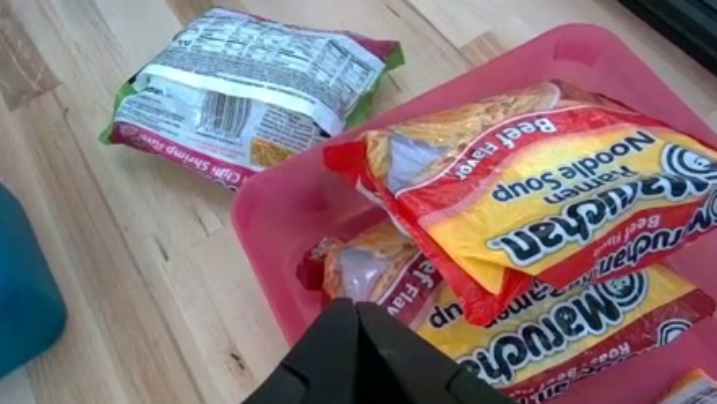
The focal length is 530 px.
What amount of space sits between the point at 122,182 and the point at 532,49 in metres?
0.23

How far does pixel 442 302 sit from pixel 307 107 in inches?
4.73

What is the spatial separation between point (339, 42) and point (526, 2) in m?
0.13

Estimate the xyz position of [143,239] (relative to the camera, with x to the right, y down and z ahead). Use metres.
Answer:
(-0.123, 0.021, 0.291)

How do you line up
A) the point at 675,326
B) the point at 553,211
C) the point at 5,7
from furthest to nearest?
1. the point at 5,7
2. the point at 675,326
3. the point at 553,211

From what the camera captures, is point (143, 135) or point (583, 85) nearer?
point (583, 85)

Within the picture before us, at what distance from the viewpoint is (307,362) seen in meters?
0.07

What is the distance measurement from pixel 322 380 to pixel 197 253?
0.765 feet

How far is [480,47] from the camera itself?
335 millimetres

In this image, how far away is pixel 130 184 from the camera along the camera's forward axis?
30.8 centimetres

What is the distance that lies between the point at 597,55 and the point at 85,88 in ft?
1.00

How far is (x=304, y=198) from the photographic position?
250 mm

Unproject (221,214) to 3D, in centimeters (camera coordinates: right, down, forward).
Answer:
(-7.8, 0.7, 29.5)

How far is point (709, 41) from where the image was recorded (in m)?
0.31

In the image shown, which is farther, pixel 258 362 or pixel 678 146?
pixel 258 362

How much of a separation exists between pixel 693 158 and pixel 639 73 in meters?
0.06

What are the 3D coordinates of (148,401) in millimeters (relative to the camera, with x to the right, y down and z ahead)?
(-105, 100, 251)

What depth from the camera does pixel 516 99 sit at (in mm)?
240

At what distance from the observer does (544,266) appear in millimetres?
175

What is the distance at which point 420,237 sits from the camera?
0.599 ft

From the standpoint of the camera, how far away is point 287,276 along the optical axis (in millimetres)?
236

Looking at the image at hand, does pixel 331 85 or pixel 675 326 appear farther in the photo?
pixel 331 85

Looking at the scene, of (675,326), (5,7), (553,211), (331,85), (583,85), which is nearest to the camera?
(553,211)
